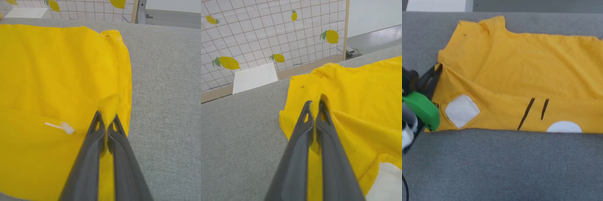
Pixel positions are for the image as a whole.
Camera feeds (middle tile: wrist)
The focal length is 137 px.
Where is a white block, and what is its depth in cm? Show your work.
Location: (253, 77)
Edges: (233, 83), (276, 71)
Apparent size = √((276 − 233)² + (83 − 71)²) = 45 px
Real size ≈ 22.7 cm
Distance = focal length × real size ÷ apparent size = 137 × 22.7 ÷ 45 = 69.1 cm
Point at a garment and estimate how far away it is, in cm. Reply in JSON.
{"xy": [397, 94], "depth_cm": 24.2}
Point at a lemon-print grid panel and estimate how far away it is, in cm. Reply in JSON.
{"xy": [229, 35], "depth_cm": 63.7}
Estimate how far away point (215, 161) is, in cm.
20.1
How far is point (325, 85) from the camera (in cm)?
27.3
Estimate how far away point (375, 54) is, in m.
0.372
